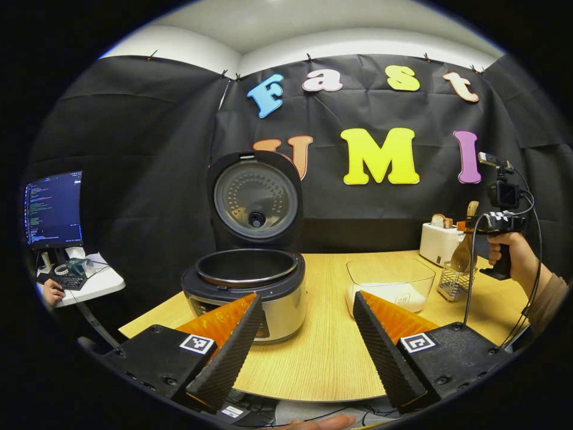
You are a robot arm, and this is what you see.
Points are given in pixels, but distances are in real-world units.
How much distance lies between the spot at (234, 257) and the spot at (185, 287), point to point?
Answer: The distance is about 162 millimeters.
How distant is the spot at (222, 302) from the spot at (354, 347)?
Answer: Roughly 241 millimeters.
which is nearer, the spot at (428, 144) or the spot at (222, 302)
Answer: Should be the spot at (222, 302).
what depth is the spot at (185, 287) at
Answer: Approximately 251 millimeters.
